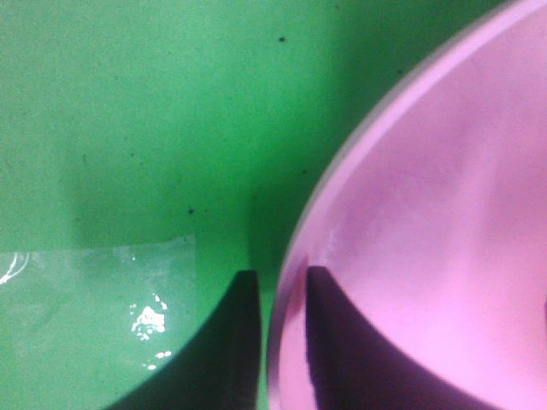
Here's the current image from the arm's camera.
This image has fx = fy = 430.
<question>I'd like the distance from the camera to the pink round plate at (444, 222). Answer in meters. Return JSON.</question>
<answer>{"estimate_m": 0.12}</answer>
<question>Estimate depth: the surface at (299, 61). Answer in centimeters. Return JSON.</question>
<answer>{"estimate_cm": 11}</answer>
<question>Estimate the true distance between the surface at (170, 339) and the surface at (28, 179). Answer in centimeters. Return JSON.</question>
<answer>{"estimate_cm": 6}</answer>
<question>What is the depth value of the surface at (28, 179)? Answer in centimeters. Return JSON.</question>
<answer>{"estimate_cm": 11}</answer>
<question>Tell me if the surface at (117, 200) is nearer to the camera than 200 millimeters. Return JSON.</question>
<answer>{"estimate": true}</answer>
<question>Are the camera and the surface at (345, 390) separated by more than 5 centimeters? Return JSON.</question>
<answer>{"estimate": true}</answer>
